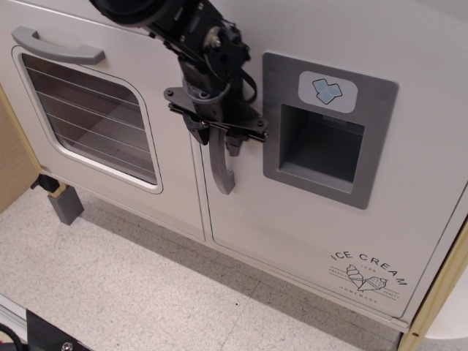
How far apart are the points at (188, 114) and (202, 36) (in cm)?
14.2
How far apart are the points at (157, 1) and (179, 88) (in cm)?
19.3
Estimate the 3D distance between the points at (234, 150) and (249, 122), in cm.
5.0
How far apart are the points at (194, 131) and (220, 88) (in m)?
0.09
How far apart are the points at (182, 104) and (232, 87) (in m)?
0.05
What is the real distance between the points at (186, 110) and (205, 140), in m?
0.05
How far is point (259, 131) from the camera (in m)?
0.39
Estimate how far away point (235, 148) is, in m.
0.43
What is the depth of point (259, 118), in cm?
39.6
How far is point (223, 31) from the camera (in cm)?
29.8
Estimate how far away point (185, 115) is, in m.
0.42
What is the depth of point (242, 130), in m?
0.41
